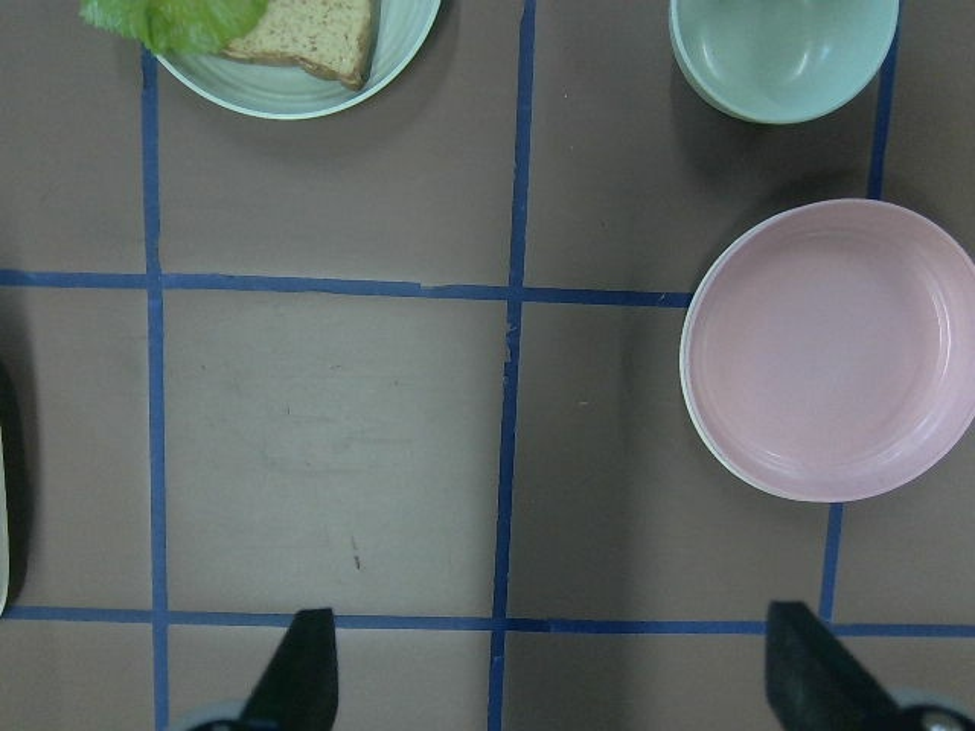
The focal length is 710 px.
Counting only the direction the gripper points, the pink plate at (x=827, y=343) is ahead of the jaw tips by 33.8 centimetres.
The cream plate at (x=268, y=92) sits 40.5 centimetres from the gripper's fingertips.
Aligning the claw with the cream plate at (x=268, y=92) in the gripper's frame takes 15.7 centimetres left and 20.0 centimetres up.
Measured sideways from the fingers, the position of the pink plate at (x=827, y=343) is 21.8 centimetres right.
